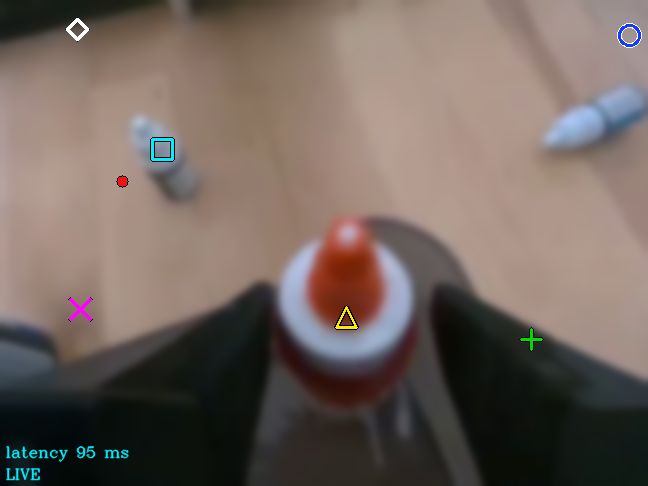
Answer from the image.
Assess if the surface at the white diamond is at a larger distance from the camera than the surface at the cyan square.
Yes.
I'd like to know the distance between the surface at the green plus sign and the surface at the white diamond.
313 millimetres.
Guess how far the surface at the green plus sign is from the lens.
78 millimetres.
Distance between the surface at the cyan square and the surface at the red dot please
52 millimetres.
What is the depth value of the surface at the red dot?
223 millimetres.
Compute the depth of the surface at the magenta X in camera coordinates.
196 millimetres.
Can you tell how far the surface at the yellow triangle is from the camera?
84 millimetres.
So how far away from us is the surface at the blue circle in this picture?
240 millimetres.
